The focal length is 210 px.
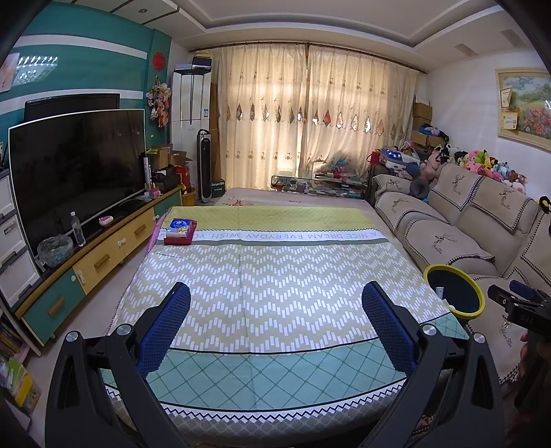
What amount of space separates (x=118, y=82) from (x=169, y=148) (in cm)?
102.1

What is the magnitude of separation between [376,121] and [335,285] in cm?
302.5

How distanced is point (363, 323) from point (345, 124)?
9.782 ft

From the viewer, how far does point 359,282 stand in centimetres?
39.4

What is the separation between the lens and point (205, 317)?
0.985 feet

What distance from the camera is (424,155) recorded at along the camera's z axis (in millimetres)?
2155

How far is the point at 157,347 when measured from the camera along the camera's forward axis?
0.066 meters

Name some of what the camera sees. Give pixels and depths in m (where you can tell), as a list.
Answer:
- patterned tablecloth (275, 276): 0.405 m
- water bottle (78, 228)
- TV (75, 172)
- blue-white box (179, 232): 0.476 m

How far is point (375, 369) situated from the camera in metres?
0.220

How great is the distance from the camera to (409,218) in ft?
5.007

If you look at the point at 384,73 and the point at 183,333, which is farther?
the point at 384,73

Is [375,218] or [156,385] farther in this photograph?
[375,218]

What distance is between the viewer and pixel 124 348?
2.02 inches

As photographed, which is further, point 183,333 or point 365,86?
point 365,86

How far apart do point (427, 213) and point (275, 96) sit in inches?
95.08

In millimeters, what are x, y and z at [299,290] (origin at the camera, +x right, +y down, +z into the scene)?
(45, 114, 373)

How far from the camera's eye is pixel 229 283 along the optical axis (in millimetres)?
373

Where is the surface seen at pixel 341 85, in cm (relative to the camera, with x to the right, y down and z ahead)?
(94.2, -198.5, 238.3)
